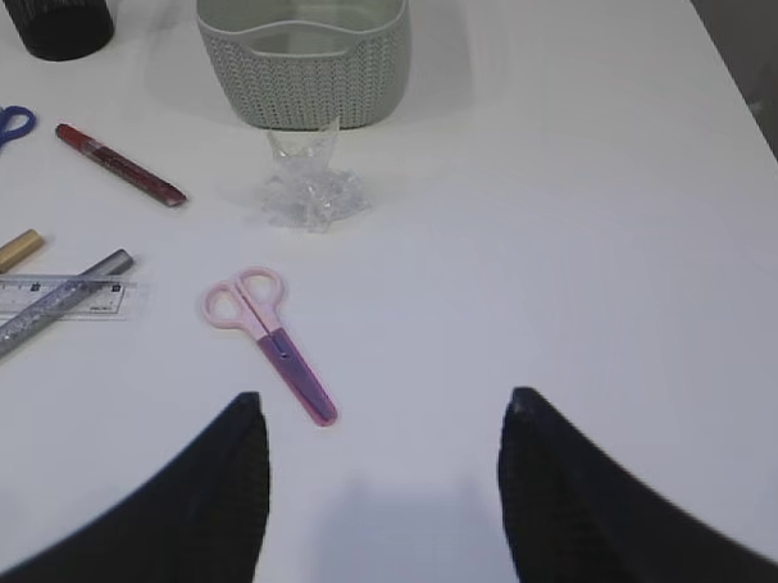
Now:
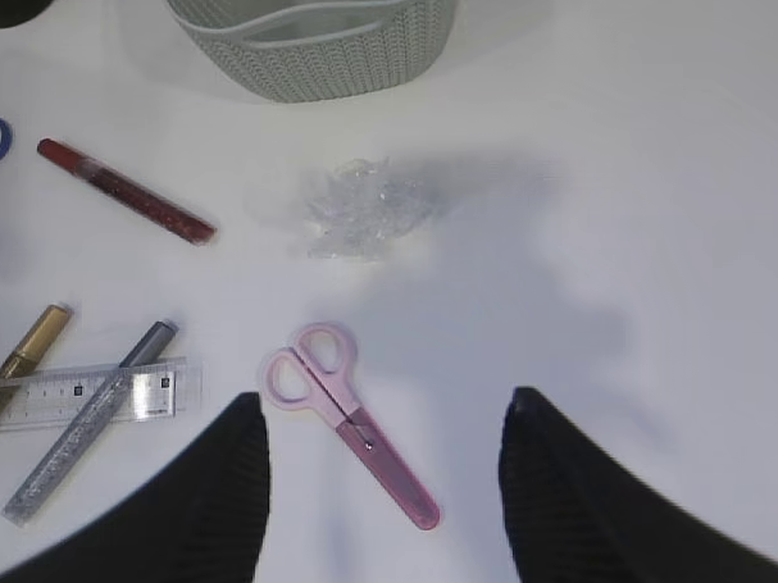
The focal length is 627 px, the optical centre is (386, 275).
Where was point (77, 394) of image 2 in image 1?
[33, 290]
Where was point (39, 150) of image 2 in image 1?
[56, 132]
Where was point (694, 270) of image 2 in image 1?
[562, 263]
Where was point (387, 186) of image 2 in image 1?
[334, 186]
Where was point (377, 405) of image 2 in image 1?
[297, 331]
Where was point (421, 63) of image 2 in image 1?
[372, 109]
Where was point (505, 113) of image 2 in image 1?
[431, 154]
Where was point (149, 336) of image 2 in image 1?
[109, 259]
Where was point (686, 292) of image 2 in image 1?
[556, 276]
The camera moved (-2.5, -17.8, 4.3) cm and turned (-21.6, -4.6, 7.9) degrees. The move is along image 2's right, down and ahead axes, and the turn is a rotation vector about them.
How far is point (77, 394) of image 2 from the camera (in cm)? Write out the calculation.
Same point in image 1: (33, 290)
Lens distortion: small
With the camera's turn undone = (33, 290) rotated by (21.6, 4.6, -7.9) degrees = (71, 97)
Shift in y = 97 - 394 = -297 px
Pixels from centre = 97 - 275 = -178 px
Depth = (focal length * move down - pixels from centre * move ahead) / shift = (627 * (-17.8) - (-178) * 4.3) / (-297) = (-11160.6 - (-765.4)) / (-297) = -10395.2 / (-297) = 35.0 cm
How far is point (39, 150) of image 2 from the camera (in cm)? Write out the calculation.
Same point in image 1: (56, 132)
Lens distortion: small
With the camera's turn undone = (56, 132) rotated by (21.6, 4.6, -7.9) degrees = (36, -87)
Shift in y = -87 - 150 = -237 px
Pixels from centre = -87 - 275 = -362 px
Depth = (focal length * move down - pixels from centre * move ahead) / shift = (627 * (-17.8) - (-362) * 4.3) / (-237) = (-11160.6 - (-1556.6)) / (-237) = -9604 / (-237) = 40.5 cm
